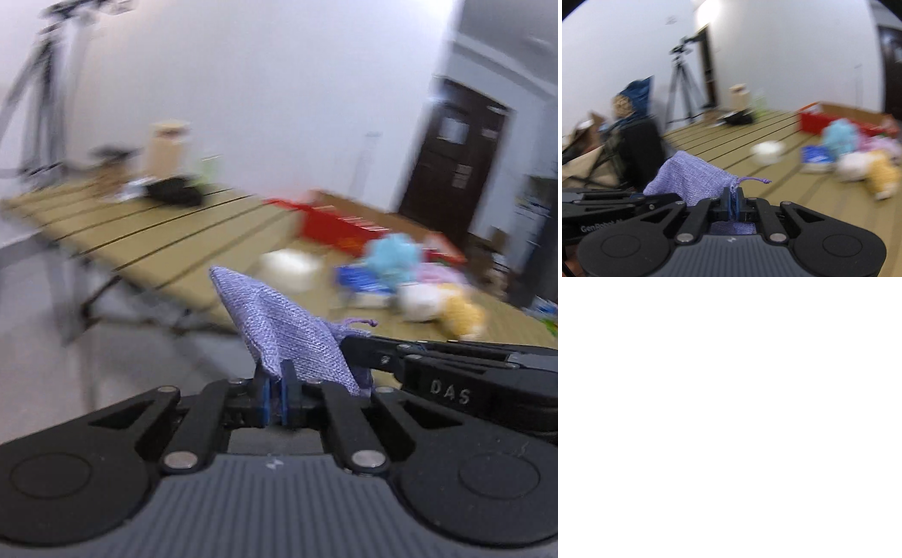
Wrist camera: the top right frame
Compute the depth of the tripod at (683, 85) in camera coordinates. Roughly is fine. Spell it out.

one hundred one centimetres

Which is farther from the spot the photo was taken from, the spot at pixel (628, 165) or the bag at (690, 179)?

the spot at pixel (628, 165)

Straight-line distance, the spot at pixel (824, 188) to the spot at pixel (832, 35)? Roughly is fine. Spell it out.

one hundred sixty-eight centimetres

